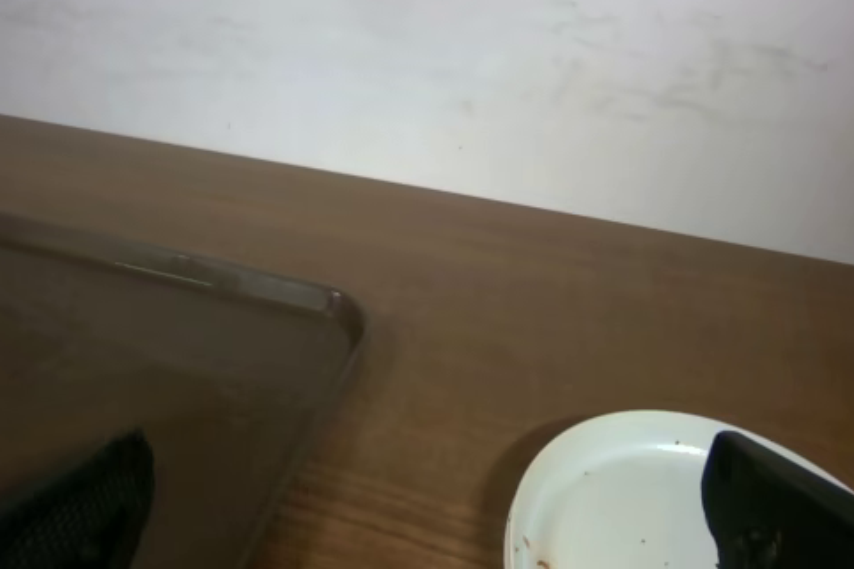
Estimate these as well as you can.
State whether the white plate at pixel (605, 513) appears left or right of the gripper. right
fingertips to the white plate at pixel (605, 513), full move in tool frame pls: 8.7 centimetres right; 16.2 centimetres down; 12.8 centimetres forward
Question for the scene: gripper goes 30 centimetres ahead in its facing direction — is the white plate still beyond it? No
